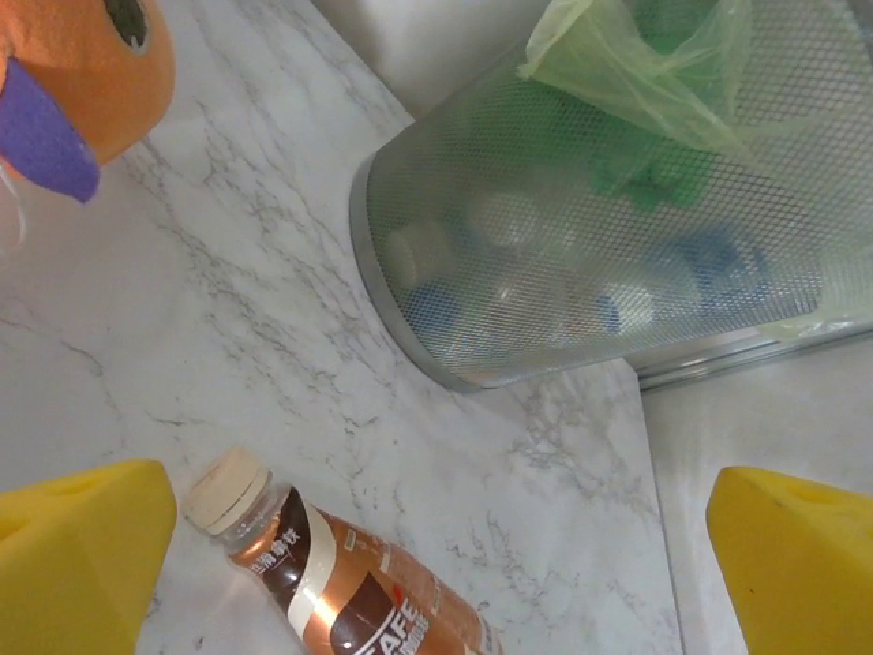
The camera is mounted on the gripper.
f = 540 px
**Which way do you shift the gripper sideways to narrow the gap between it and the orange plush fish toy?**
Left.

**Moving right, would the brown nescafe bottle be retreating from the gripper?**
No.

**Down or up: in the picture, where is the orange plush fish toy compared with the brown nescafe bottle?**
Up.

